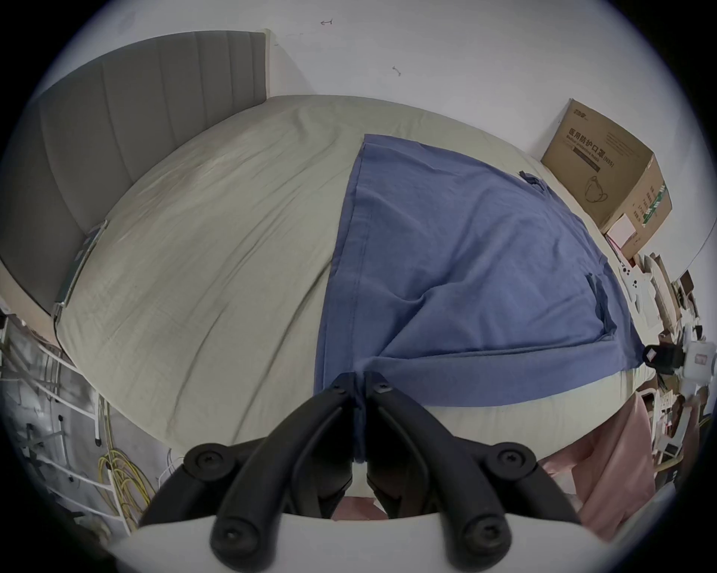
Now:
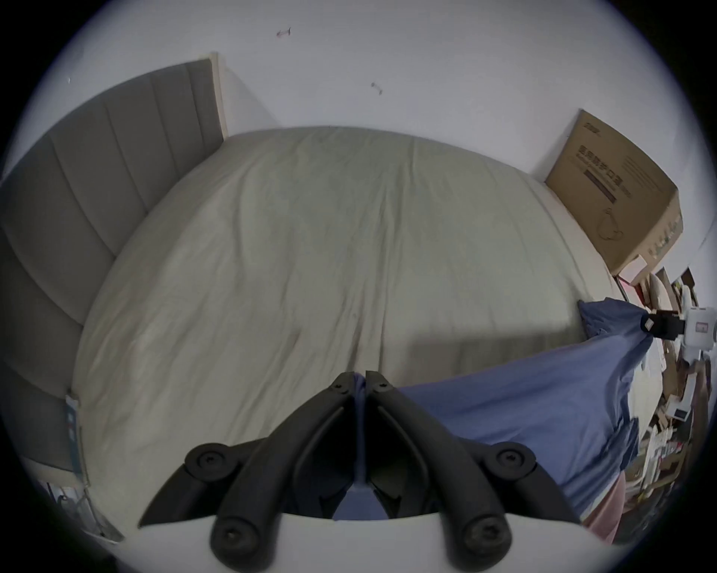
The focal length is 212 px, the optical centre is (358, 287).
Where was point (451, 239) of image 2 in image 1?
[447, 149]
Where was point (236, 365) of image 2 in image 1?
[299, 163]
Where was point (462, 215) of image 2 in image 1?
[456, 144]
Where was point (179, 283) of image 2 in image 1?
[251, 142]
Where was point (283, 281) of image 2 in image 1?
[334, 141]
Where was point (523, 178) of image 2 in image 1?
[517, 151]
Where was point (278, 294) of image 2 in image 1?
[331, 144]
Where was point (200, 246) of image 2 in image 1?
[268, 131]
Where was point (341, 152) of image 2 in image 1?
[367, 108]
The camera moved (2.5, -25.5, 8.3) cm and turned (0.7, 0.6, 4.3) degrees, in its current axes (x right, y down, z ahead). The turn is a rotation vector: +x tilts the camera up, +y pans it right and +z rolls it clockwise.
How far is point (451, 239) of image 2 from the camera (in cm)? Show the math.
Same point in image 1: (447, 149)
Lens distortion: too large to triangulate
Depth by eye ≈ 32.6 cm
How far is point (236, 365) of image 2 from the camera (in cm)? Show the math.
Same point in image 1: (299, 163)
Lens distortion: too large to triangulate
Depth by eye ≈ 19.0 cm
